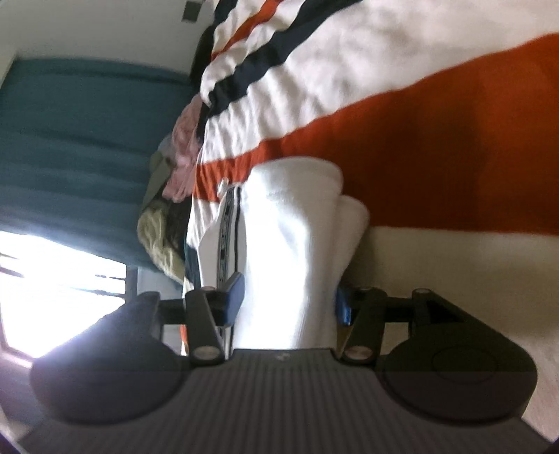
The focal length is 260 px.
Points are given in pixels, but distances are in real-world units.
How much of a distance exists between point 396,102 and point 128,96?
1.965m

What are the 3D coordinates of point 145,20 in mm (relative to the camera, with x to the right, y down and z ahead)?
(-809, -1146, 1007)

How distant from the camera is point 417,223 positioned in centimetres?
12.0

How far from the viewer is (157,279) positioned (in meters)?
1.613

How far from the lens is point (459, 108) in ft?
0.316

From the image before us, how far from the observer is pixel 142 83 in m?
1.513

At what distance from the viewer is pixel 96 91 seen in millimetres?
1347

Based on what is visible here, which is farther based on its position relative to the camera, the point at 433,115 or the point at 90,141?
the point at 90,141

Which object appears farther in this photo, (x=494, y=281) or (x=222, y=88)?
(x=222, y=88)

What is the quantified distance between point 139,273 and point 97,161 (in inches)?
32.50

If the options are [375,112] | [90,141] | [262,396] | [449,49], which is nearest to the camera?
[262,396]

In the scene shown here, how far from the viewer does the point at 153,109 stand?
157.1cm

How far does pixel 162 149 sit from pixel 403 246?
157.2cm

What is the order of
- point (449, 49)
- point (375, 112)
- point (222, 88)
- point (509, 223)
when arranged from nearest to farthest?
point (509, 223), point (449, 49), point (375, 112), point (222, 88)

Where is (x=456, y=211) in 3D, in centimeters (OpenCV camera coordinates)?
(7.7, -0.3, 9.9)

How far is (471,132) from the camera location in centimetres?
9.1

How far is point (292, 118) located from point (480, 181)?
20.6 centimetres

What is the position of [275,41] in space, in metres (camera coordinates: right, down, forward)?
(-0.015, -0.268, 0.329)

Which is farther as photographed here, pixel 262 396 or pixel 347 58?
pixel 347 58

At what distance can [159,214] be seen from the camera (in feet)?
4.435

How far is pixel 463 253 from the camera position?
0.093 m

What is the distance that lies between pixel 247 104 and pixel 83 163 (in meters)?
1.619

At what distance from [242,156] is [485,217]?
366 mm
